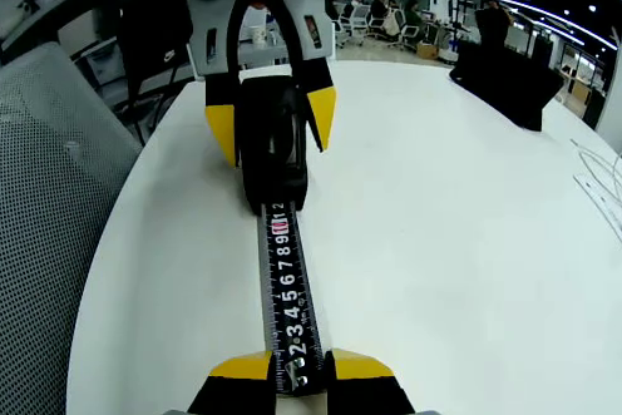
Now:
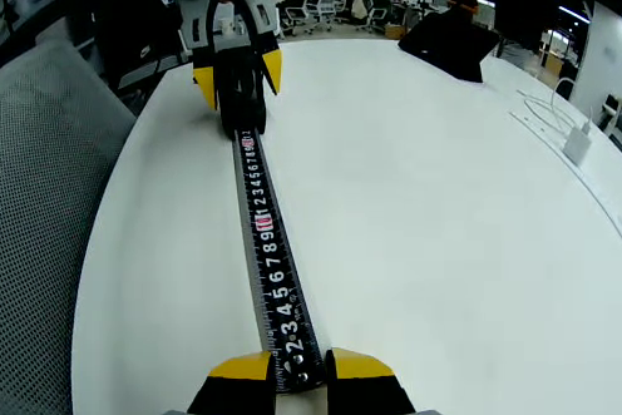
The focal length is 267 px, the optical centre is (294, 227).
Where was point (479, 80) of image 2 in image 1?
[538, 129]
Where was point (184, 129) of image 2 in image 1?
[195, 181]
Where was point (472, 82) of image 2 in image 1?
[531, 130]
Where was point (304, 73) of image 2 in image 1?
[350, 107]
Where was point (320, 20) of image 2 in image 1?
[352, 34]
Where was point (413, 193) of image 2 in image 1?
[490, 327]
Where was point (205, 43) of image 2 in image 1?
[223, 68]
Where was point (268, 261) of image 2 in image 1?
moved
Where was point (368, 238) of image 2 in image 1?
[432, 405]
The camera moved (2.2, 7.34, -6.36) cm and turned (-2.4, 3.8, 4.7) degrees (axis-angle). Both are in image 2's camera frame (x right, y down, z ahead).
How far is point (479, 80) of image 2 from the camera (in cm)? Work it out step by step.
Match in image 1: (538, 129)
Lens distortion: too large to triangulate
Depth by eye ≈ 37.9 cm
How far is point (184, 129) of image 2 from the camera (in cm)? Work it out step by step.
Match in image 1: (195, 181)
Lens distortion: too large to triangulate
Depth by eye ≈ 28.6 cm
